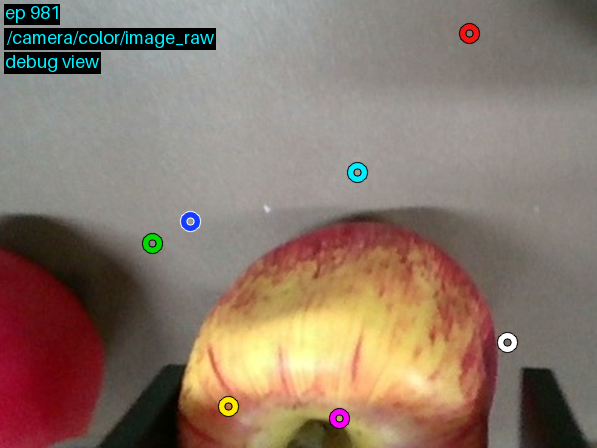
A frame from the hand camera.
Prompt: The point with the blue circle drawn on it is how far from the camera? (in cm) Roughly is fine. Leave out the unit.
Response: 19

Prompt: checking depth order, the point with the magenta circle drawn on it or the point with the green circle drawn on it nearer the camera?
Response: point with the magenta circle drawn on it

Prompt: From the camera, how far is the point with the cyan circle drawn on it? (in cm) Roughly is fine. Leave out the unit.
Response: 17

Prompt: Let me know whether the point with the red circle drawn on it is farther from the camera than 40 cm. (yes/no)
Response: no

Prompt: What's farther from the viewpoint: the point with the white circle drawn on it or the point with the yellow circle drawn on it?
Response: point with the white circle drawn on it

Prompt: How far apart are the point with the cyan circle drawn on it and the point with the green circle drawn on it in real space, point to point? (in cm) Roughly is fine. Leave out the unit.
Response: 6

